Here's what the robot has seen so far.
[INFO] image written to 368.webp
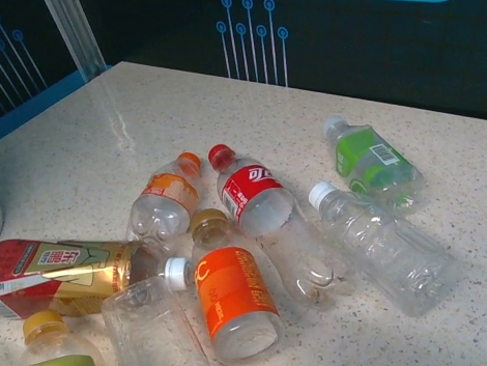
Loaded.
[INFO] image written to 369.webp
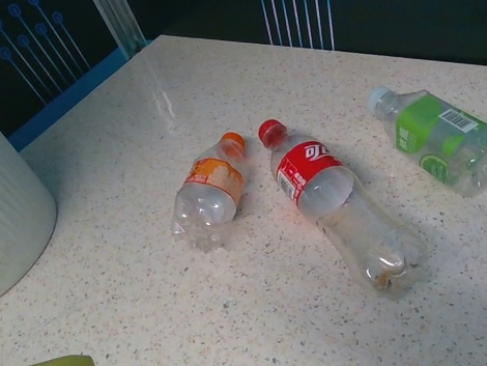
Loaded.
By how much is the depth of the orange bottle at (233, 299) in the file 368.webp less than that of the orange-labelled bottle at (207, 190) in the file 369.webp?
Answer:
7.5 centimeters
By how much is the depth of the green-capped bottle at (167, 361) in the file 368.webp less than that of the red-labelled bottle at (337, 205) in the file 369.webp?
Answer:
7.7 centimeters
